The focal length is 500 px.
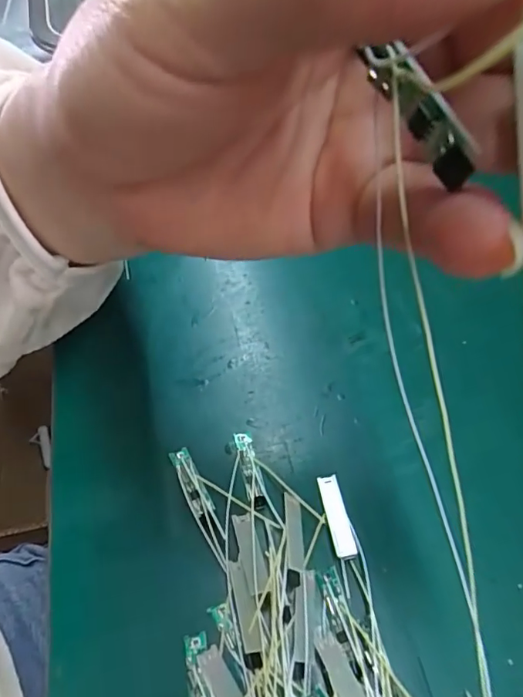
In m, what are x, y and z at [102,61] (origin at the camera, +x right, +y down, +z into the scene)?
(-0.029, -0.052, 0.090)

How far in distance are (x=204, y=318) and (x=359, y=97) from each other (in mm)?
178

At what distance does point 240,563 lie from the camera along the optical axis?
196 mm

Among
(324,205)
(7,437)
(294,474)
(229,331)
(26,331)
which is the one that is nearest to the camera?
(324,205)

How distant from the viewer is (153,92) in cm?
8.6

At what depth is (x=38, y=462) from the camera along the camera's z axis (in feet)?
3.026

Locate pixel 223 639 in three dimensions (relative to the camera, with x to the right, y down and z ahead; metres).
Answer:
(-0.014, 0.108, 0.184)

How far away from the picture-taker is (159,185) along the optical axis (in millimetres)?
116

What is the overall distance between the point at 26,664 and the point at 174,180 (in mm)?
315

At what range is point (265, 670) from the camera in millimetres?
174

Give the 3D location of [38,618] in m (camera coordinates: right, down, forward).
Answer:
(-0.149, 0.181, 0.331)

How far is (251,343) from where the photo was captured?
0.863 ft

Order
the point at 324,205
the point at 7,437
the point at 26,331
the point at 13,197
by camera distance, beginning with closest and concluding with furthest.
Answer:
the point at 324,205 < the point at 13,197 < the point at 26,331 < the point at 7,437

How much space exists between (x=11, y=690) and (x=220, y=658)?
0.578ft

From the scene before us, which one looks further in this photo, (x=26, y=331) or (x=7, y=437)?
(x=7, y=437)

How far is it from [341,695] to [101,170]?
0.579ft

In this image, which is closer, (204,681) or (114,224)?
(114,224)

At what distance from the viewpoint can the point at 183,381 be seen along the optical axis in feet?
0.819

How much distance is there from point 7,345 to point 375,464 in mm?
169

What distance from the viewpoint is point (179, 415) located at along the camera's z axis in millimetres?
240

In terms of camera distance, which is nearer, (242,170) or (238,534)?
(242,170)

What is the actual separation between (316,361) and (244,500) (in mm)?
80

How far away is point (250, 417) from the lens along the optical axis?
0.780ft
